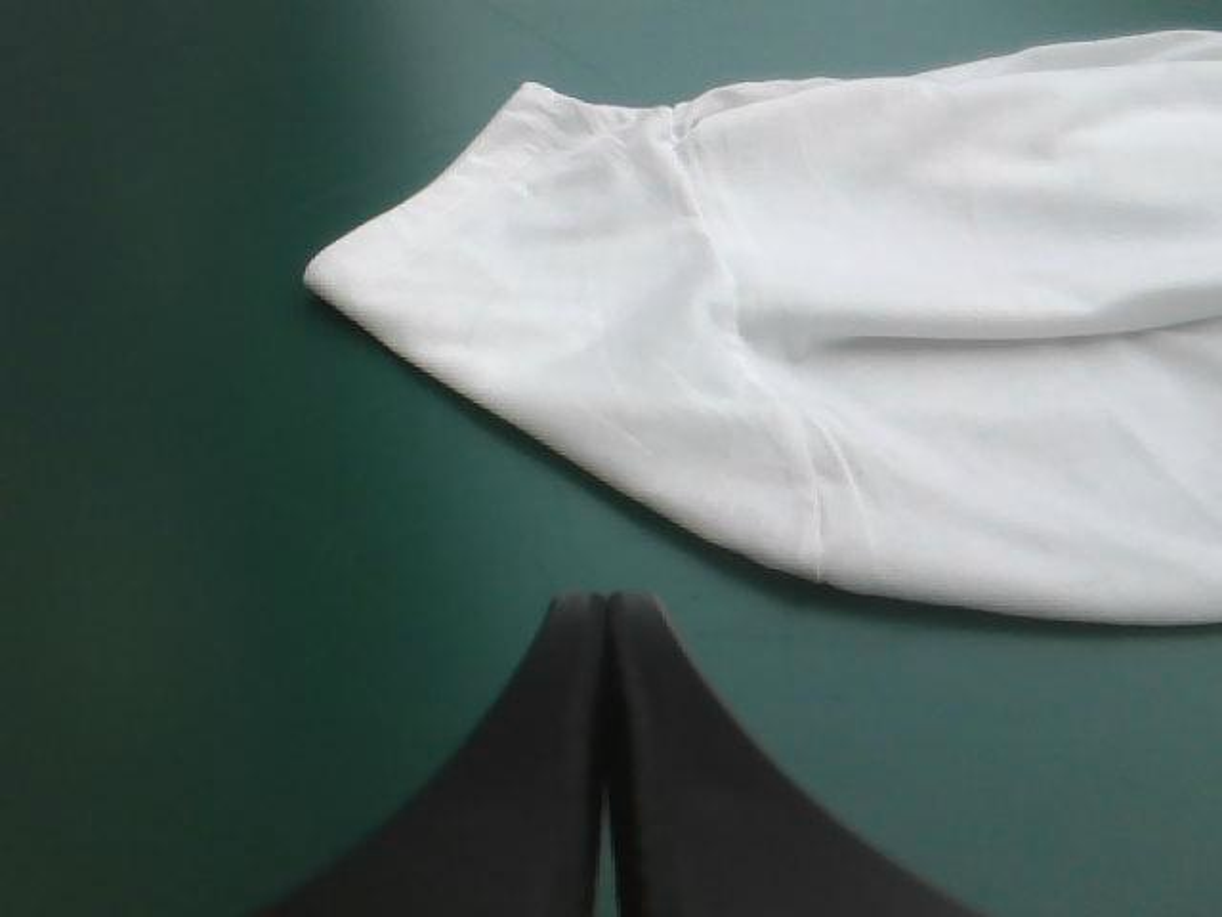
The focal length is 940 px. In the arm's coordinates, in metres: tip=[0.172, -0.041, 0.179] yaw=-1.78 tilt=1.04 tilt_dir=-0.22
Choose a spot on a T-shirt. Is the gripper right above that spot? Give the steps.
T-shirt: at (877, 363)
Going straight down, the gripper lands at: (608, 873)
Gap right in the picture ~ 0.087 m
Gap up in the picture ~ 0.143 m
Picture right, in the arm's axes = (cos(yaw), sin(yaw)) = (cos(-1.78), sin(-1.78)) = (-0.208, -0.978)
Picture up, in the arm's axes = (-sin(yaw), cos(yaw)) = (0.978, -0.208)
Move = gap right * picture right + gap up * picture up = 0.087 * (-0.208, -0.978) + 0.143 * (0.978, -0.208) = (0.122, -0.115) m
Goal = tip + move = (0.172, -0.041) + (0.122, -0.115) = (0.294, -0.156) m
Length of the move = sqrt(0.122**2 + (-0.115)**2) = 0.168 m
Lined up (within 0.02 m)? 0.168 >= 0.02, so no
